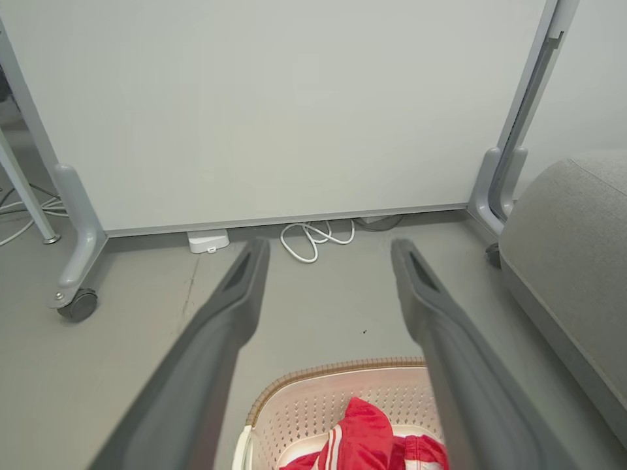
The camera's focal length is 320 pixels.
[request] If you measured straight from the surface at (196, 205) to the surface at (305, 294) with a ruler, what would you get?
[reply] Roughly 31 centimeters
[request] How far is the surface at (541, 190) from where the picture was taken?
[reply] Roughly 52 centimeters
[request] Range to the surface at (379, 262)?
[reply] Roughly 76 centimeters
[request] What is the depth value of the surface at (196, 205)?
[reply] Roughly 73 centimeters
[request] Which of the surface at (23, 339) and the surface at (225, 21) is the camera farther from?
[reply] The surface at (23, 339)
